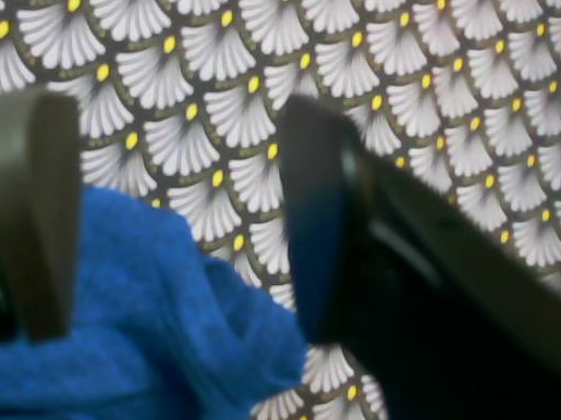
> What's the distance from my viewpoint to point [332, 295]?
About 97 mm
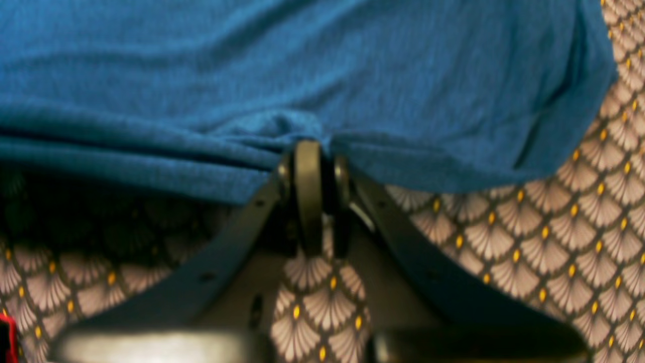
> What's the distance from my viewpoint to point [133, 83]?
About 193 mm
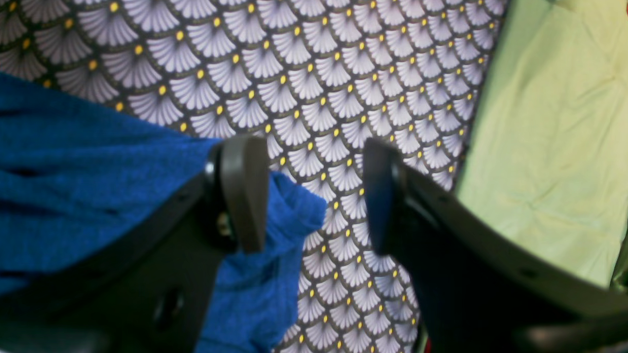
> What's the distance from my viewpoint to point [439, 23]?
About 280 mm
